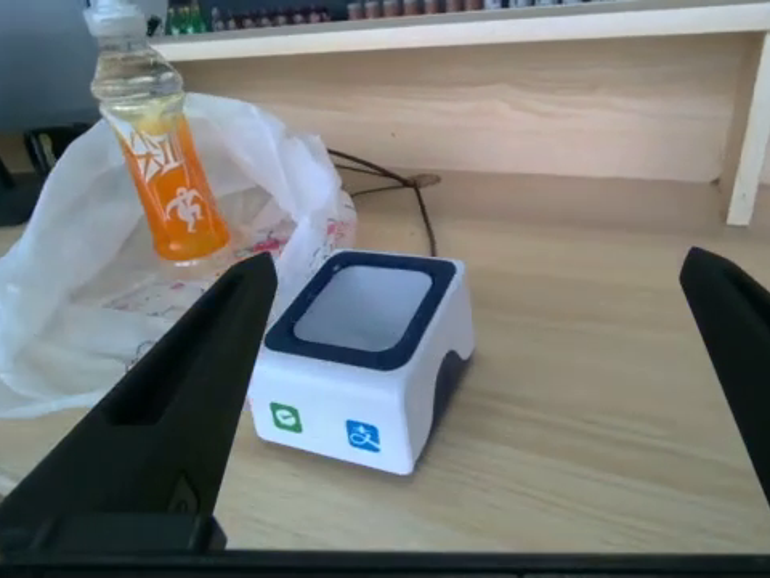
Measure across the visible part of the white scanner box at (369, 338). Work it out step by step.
Actual size: about 12.4 cm
Edge pixels: (339, 459), (390, 255)
Size in pixels = sqrt((390 - 339)^2 + (459 - 255)^2) = 210 px
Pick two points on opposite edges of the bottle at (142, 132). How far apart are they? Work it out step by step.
Actual size: about 5.3 cm
Edge pixels: (119, 142), (183, 117)
Size in pixels = sqrt((183 - 119)^2 + (142 - 117)^2) = 69 px
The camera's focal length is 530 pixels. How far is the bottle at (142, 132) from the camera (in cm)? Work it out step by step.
Depth = focal length * actual size / size in pixels = 530 * 5.3 / 69 = 40.7 cm
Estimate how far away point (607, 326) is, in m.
0.36
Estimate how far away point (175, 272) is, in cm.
47.4
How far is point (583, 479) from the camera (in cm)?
26.1
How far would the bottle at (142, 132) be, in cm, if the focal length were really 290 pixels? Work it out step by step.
Depth = focal length * actual size / size in pixels = 290 * 5.3 / 69 = 22.3 cm
